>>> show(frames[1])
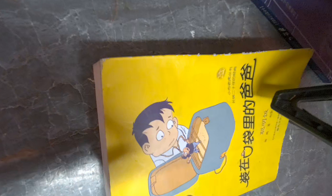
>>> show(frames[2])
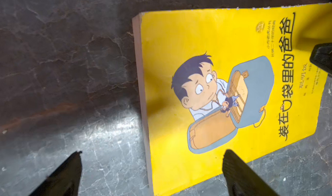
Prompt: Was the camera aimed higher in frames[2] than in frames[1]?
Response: No

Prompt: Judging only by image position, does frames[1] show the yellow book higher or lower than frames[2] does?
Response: Lower

